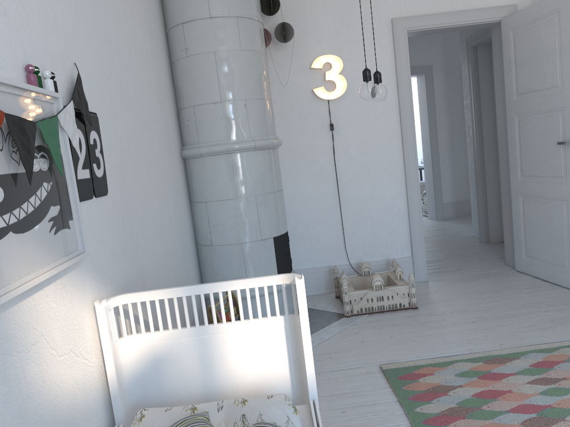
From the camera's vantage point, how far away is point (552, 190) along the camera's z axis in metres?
3.62

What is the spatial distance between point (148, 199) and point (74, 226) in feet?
3.34

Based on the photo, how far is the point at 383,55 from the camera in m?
3.99

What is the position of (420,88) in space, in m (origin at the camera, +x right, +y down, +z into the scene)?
(1.91, -1.83, 6.97)

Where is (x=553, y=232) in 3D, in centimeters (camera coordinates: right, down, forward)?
(199, 11, 366)

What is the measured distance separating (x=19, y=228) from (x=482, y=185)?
4.94m

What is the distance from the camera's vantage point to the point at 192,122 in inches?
134

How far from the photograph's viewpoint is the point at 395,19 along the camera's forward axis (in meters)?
3.91

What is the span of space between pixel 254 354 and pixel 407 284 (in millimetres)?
2133

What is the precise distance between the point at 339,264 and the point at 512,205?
152 centimetres

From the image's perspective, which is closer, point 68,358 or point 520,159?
point 68,358

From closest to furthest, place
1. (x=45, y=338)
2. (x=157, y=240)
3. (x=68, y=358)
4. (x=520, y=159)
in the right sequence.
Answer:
(x=45, y=338)
(x=68, y=358)
(x=157, y=240)
(x=520, y=159)

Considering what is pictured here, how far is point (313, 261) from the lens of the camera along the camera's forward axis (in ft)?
13.7

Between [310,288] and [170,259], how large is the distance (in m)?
1.69

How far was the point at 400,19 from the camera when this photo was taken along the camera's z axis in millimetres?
3913

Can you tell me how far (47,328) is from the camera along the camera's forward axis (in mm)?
1267

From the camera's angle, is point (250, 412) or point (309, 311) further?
point (309, 311)

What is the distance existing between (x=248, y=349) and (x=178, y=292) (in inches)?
12.3

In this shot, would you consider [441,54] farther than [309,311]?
Yes

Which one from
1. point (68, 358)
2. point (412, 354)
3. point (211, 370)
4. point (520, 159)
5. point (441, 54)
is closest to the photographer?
point (68, 358)

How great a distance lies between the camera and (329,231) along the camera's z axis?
4157 millimetres

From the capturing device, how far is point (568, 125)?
337 cm

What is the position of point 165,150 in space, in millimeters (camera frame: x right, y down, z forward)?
(-730, -409, 3005)
